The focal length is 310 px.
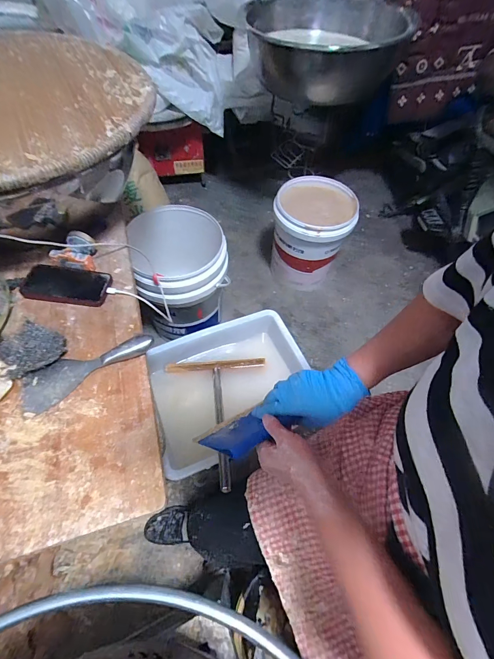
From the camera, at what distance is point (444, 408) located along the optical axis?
10.13 inches

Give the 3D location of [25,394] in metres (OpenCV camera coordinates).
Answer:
(-0.354, 0.104, 0.480)

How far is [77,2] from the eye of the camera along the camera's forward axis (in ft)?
3.673

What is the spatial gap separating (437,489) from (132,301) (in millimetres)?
542

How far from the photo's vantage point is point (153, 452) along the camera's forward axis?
17.64 inches

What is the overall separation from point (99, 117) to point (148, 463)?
0.597 meters

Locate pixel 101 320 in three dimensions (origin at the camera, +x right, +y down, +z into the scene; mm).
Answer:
(-271, -16, 566)

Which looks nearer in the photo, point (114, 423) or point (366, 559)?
point (366, 559)

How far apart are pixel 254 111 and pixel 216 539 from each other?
1.700 metres

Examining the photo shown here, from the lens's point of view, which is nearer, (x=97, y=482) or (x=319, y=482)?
(x=319, y=482)

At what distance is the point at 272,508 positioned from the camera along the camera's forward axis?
0.465 meters

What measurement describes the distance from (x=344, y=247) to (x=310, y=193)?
0.417 meters

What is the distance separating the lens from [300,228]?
42.14 inches

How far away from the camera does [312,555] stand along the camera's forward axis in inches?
17.76

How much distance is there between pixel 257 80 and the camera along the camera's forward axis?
4.121 feet

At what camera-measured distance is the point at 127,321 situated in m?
0.568

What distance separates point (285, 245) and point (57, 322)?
85.9 cm

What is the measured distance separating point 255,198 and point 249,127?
363 mm

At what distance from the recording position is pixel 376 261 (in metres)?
1.457

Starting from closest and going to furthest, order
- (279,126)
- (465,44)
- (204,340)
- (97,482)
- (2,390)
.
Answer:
(97,482)
(2,390)
(204,340)
(465,44)
(279,126)

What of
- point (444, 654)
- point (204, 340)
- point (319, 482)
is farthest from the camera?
point (204, 340)

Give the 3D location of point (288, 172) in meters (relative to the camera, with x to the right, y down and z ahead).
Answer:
(0.196, -0.746, 1.471)

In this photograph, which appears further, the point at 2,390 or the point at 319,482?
the point at 2,390
